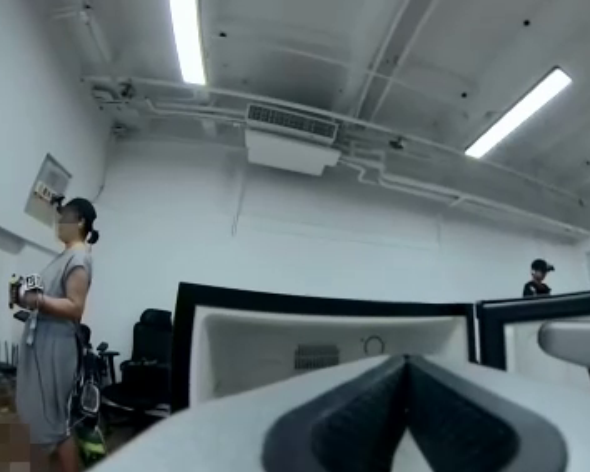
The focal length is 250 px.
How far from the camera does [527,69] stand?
151.2 centimetres

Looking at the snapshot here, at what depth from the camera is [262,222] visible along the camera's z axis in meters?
2.968

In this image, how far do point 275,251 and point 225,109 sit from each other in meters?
1.625

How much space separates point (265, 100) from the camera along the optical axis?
229.1 cm

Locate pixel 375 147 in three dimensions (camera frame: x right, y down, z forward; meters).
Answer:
(0.904, -1.063, 2.780)

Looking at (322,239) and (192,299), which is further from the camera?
(322,239)

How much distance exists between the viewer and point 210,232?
2896 mm

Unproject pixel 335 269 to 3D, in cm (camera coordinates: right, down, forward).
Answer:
(45.0, 38.3, 286.1)

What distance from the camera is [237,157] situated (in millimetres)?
3190

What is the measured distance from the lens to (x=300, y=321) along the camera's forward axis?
11.65 inches

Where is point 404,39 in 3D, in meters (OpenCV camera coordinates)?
(0.817, -1.774, 1.742)

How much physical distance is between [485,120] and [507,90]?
1.713 feet

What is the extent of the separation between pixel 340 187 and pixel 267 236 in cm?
109.2

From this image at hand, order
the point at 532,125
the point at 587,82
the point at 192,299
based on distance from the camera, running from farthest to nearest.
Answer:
1. the point at 532,125
2. the point at 587,82
3. the point at 192,299

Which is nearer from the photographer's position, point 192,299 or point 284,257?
point 192,299

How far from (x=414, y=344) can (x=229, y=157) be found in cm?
316.6

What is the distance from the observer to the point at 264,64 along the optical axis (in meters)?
2.387

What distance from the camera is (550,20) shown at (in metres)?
0.993

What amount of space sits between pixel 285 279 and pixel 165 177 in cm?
184.8

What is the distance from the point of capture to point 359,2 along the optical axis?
156.6 cm

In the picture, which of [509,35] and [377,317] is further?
[509,35]

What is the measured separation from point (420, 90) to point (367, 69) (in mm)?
661

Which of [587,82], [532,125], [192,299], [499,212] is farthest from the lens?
[499,212]
